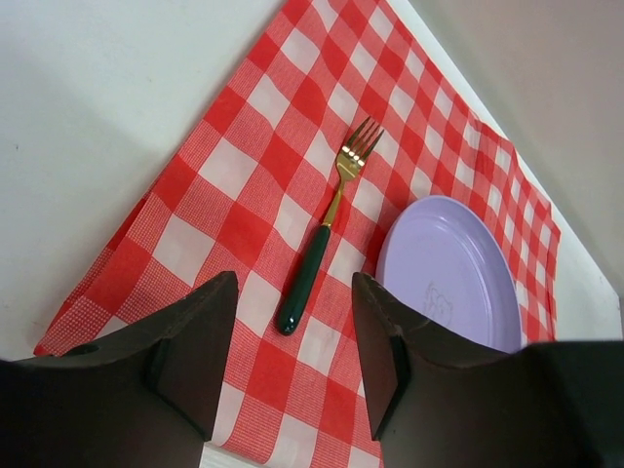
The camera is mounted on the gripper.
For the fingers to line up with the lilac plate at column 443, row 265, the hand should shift 129 millimetres right.
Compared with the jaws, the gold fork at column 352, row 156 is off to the right.
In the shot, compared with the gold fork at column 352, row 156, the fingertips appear lower.
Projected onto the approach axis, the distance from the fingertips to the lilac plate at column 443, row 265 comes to 127 millimetres.
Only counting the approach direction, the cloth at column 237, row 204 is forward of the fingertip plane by 84 millimetres.
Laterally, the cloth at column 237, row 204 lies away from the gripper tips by 42 millimetres left.
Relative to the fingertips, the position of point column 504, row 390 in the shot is lower.
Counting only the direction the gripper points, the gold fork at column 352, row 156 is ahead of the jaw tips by 170 millimetres.
